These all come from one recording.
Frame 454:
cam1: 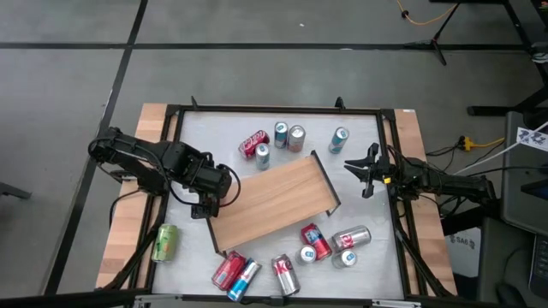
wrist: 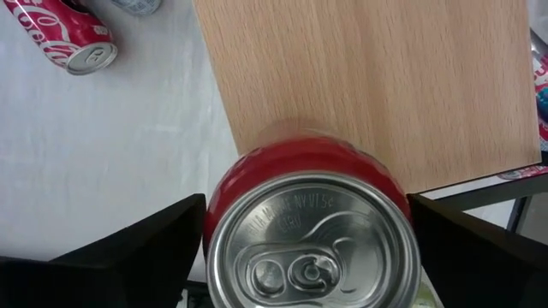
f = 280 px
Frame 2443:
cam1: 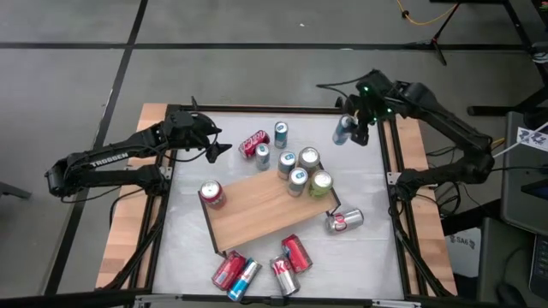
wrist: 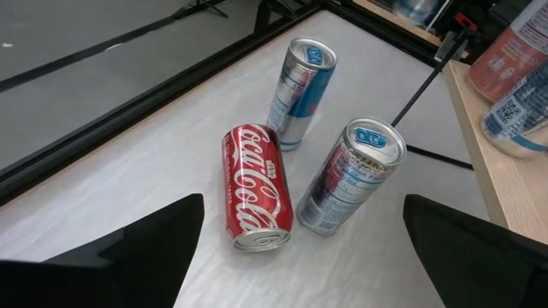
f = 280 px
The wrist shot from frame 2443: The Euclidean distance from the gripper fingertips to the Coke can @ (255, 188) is 14 centimeters.
